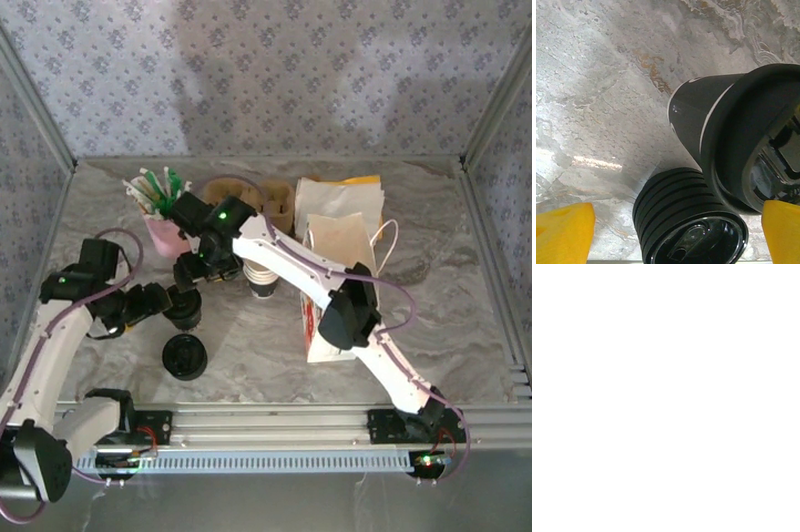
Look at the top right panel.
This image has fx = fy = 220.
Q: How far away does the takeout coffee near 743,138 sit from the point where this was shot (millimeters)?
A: The depth is 98 mm.
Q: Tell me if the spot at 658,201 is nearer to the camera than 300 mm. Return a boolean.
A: true
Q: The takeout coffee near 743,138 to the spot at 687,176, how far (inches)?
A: Roughly 4.2 in in a straight line.
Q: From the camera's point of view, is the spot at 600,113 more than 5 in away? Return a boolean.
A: true
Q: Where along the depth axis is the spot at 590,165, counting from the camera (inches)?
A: Maybe 7.9 in.
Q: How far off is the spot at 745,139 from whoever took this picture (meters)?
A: That's 0.097 m.
